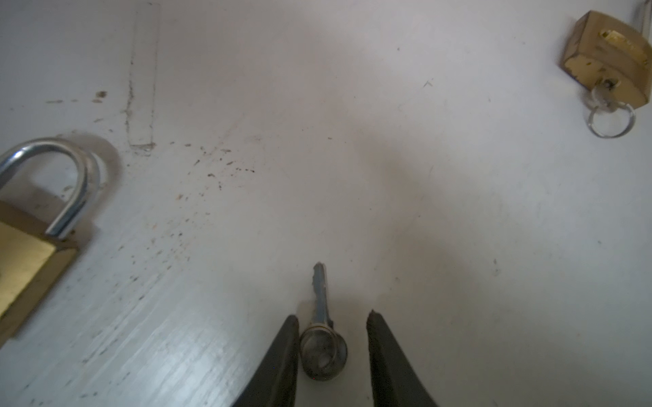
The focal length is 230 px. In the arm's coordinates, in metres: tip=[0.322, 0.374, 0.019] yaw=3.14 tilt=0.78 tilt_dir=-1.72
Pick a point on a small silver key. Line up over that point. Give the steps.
Small silver key: pixel (322, 338)
Going straight down, the gripper lands at: (330, 325)
Offset right in the image ≈ -0.003 m
Offset up in the image ≈ -0.005 m
Image right, in the arm's axes = (cos(yaw), sin(yaw)) = (cos(3.14), sin(3.14)) = (-1.000, 0.002)
Image up, in the arm's axes = (-sin(yaw), cos(yaw)) = (-0.002, -1.000)
Move = offset right × image right + offset up × image up = -0.003 × (-1.000, 0.002) + (-0.005) × (-0.002, -1.000) = (0.003, 0.005) m
Target = tip + move = (0.322, 0.374) + (0.003, 0.005) = (0.325, 0.379) m
Distance to move = √(0.003² + 0.005²) = 0.006 m
Lined up before the move (within 0.02 m)? 0.006 < 0.02, so yes
